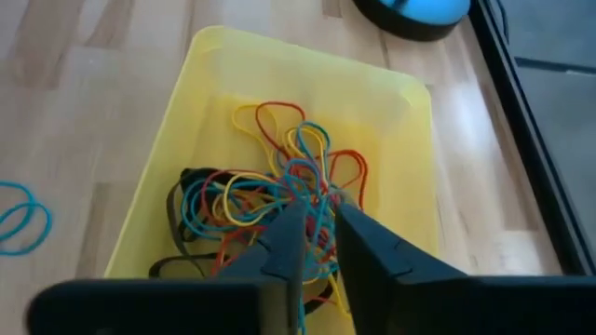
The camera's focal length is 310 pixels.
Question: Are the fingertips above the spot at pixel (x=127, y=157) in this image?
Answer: No.

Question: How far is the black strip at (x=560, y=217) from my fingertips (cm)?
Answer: 30.4

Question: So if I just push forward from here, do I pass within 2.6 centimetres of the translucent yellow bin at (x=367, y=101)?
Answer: No.

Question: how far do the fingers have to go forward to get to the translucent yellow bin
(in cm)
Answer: 18.5

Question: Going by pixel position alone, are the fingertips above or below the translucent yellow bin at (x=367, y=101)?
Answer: Below.

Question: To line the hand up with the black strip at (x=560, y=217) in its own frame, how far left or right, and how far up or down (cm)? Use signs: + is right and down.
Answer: [24.3, 9.3]

